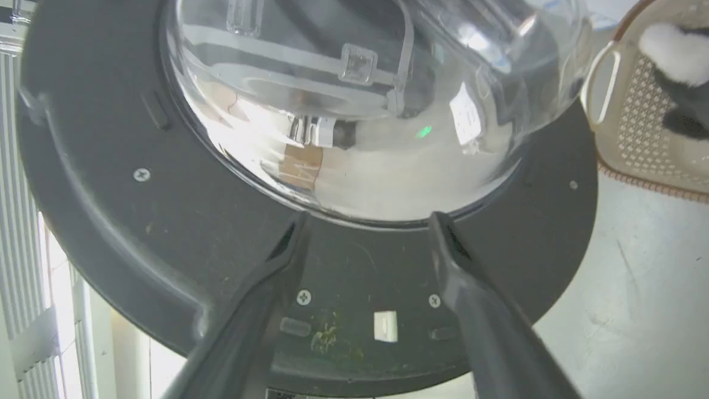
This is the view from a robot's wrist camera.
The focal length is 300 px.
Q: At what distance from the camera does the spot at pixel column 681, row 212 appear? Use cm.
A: ~38.1 centimetres.
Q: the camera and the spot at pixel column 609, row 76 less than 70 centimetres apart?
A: Yes.
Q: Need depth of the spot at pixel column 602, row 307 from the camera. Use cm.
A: ~47.6 centimetres.
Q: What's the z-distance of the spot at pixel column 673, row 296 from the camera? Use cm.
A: ~38.0 centimetres.
